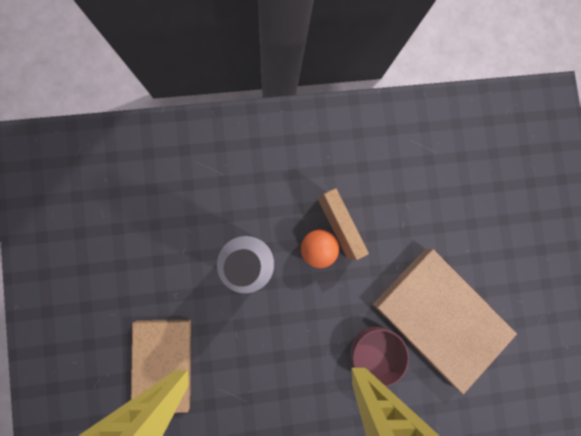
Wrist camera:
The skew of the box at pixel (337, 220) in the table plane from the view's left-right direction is 64 deg.
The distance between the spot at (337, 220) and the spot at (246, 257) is 13 centimeters.
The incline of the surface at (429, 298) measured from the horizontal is 0 deg.
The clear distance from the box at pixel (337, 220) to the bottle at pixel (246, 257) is 8 centimeters.
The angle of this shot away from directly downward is 5 deg.
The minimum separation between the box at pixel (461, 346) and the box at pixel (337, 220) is 6 centimeters.
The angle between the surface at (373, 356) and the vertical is 90 deg.
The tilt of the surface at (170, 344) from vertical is 90 deg.
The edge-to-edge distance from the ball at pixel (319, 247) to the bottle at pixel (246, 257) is 3 centimeters.
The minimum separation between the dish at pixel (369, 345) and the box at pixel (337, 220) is 8 centimeters.
